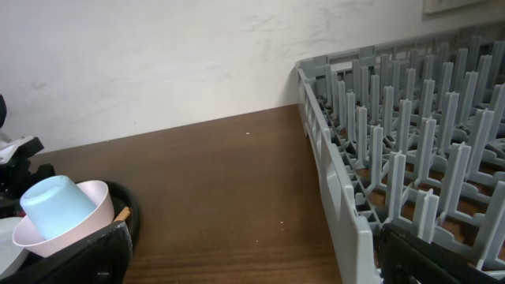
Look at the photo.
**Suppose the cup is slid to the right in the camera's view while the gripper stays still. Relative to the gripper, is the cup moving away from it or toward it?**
Toward it.

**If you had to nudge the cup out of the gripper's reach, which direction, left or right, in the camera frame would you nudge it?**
Left.

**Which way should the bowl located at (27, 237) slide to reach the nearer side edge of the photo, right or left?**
Left.

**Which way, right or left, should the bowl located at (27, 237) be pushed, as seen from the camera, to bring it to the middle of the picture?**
Right.

